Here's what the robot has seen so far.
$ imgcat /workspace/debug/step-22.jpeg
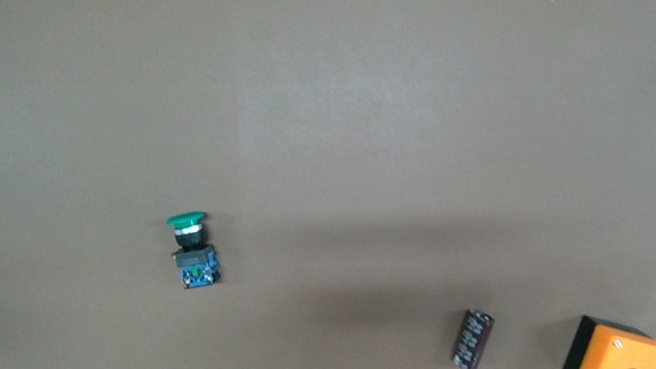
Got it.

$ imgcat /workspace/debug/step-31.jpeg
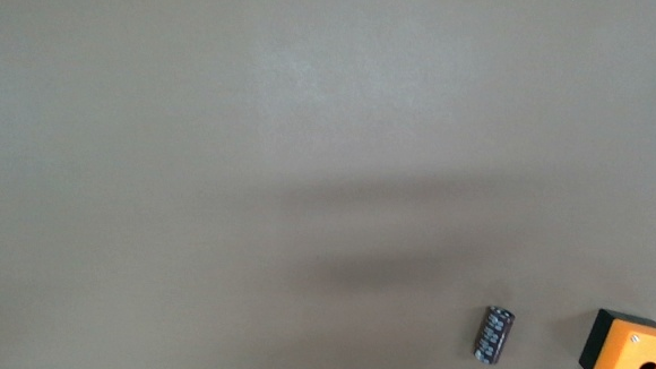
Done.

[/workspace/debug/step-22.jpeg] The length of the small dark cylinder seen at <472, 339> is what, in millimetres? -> 66 mm
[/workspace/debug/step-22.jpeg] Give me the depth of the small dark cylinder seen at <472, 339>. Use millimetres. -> 481 mm
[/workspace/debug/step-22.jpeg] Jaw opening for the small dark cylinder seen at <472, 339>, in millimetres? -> 32 mm
